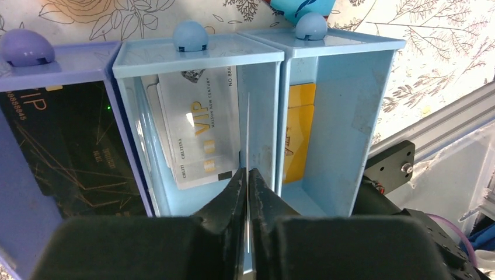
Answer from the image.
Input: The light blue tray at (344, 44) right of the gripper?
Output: yes
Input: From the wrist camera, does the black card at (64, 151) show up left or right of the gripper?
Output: left
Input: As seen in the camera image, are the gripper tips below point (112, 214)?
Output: no
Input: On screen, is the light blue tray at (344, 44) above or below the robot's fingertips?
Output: above
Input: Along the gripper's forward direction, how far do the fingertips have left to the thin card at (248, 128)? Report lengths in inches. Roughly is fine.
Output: 2 in
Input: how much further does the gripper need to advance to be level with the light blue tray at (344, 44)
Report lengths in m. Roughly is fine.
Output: 0.04 m
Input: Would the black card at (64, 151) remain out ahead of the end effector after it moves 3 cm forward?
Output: no
